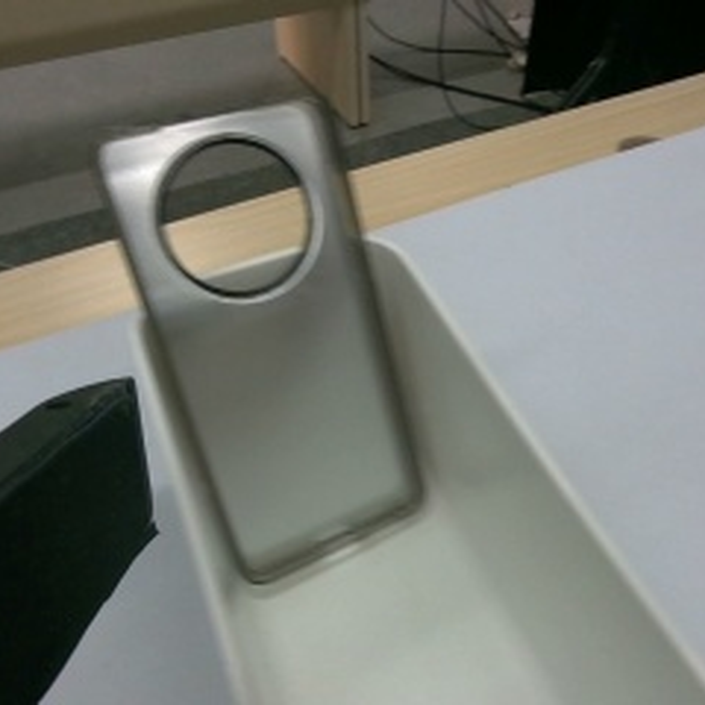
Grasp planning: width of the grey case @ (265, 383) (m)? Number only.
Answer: 0.074
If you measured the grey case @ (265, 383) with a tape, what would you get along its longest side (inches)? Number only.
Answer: 6.4
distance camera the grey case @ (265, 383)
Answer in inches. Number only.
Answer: 8.9
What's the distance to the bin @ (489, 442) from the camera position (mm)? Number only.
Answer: 204
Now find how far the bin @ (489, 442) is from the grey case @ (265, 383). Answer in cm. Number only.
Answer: 8.2
